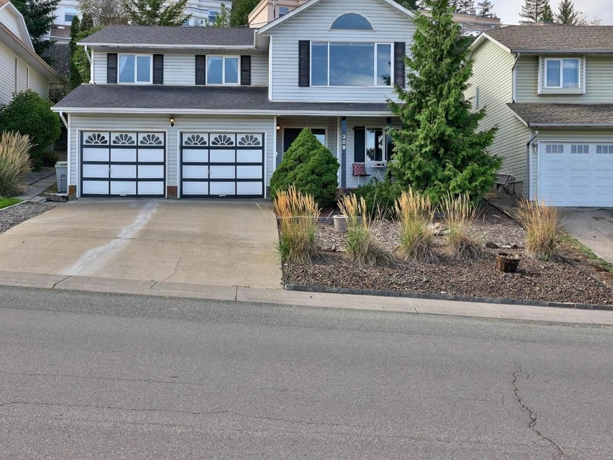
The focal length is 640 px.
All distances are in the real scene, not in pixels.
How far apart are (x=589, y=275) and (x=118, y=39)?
18.3 meters

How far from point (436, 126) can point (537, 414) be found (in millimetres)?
13129

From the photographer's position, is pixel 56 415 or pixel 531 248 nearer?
pixel 56 415

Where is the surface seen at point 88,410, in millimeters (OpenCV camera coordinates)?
(-1761, 1460, 5136)

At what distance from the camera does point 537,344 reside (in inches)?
328

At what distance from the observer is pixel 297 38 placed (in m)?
22.4

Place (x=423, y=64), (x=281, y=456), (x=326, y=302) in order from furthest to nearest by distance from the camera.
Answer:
(x=423, y=64), (x=326, y=302), (x=281, y=456)

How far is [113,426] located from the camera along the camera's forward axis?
191 inches

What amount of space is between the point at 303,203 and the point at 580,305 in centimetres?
559

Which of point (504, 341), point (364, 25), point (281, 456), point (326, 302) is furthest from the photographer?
point (364, 25)

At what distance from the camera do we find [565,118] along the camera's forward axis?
2089 centimetres

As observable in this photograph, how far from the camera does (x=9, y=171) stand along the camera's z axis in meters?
19.3

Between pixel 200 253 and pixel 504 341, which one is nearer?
pixel 504 341

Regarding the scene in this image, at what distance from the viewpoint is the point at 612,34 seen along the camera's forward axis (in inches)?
945

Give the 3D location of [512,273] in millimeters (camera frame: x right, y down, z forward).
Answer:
(4017, 848, 12506)

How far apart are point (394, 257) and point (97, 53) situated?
15.8m

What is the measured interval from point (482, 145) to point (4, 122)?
59.1 ft

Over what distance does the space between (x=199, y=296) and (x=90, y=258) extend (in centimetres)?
331

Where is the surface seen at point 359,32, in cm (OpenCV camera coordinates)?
(187, -696, 2235)

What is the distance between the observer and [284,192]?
48.9 ft

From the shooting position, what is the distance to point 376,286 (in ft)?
38.2

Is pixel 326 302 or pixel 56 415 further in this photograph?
pixel 326 302

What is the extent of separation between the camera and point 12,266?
37.7 feet
